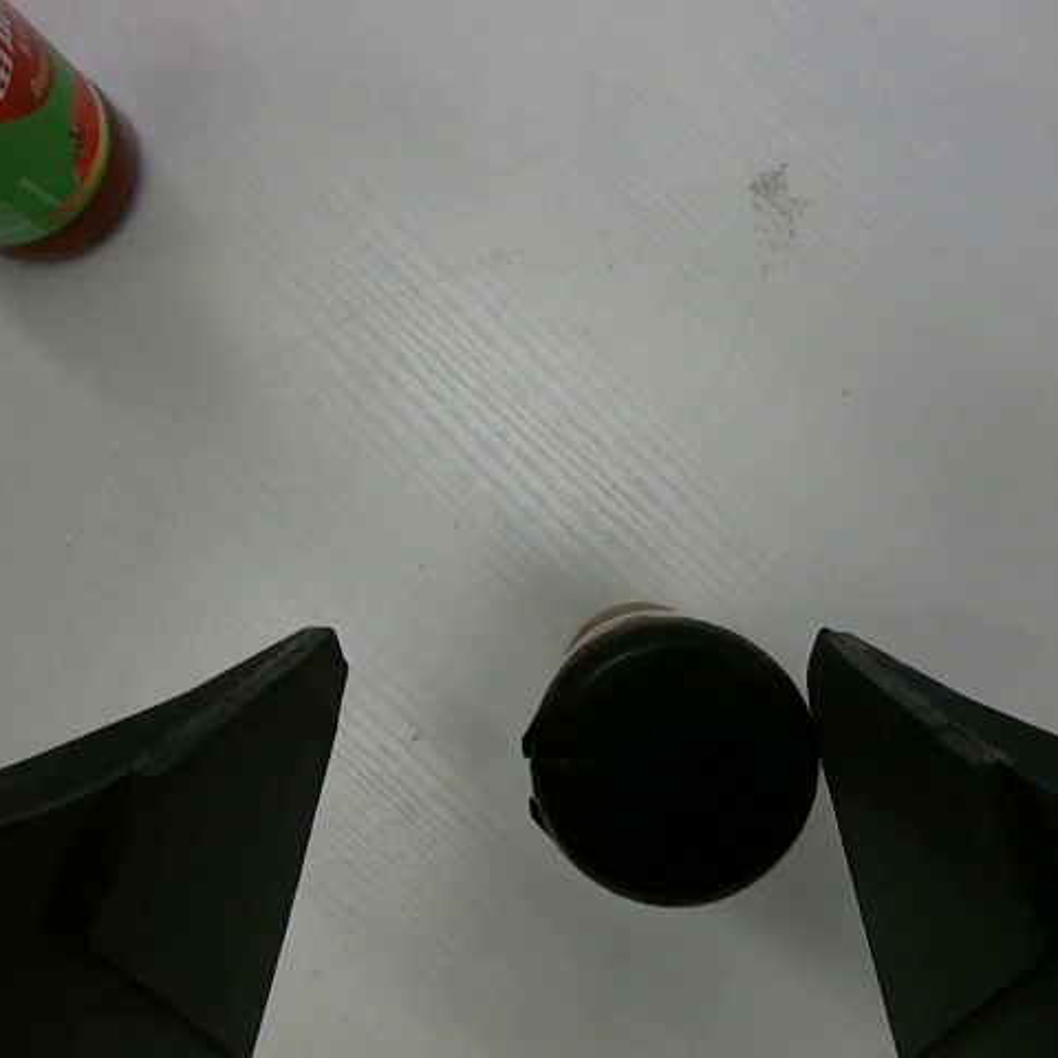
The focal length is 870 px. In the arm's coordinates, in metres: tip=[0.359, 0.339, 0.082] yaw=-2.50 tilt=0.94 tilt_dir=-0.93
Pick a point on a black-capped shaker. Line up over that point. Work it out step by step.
Black-capped shaker: pixel (673, 757)
Spot straight below the gripper: (570, 647)
Error right in the picture ≈ 0.015 m
Error up in the picture ≈ -0.014 m
Picture right, in the arm's axes = (cos(yaw), sin(yaw)) = (cos(-2.50), sin(-2.50)) = (-0.801, -0.598)
Picture up, in the arm's axes = (-sin(yaw), cos(yaw)) = (0.598, -0.801)
Move = error right * picture right + error up * picture up = 0.015 * (-0.801, -0.598) + (-0.014) * (0.598, -0.801) = (-0.020, 0.002) m
Goal = tip + move = (0.359, 0.339) + (-0.020, 0.002) = (0.339, 0.341) m
Length of the move = sqrt((-0.020)^2 + 0.002^2) = 0.02010 m
Already lined up (within 0.02 m)? 0.02010 >= 0.02, so no
